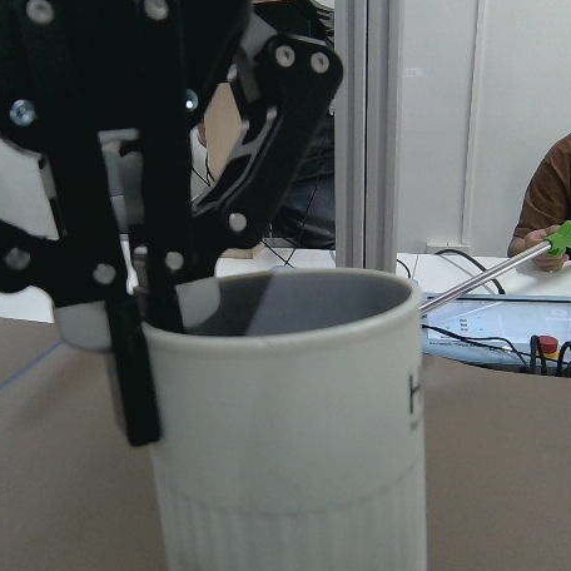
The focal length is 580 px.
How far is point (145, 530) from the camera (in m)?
0.449
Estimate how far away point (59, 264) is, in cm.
13.6
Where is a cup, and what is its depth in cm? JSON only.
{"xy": [288, 453], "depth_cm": 13.3}
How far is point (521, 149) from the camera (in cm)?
228.4
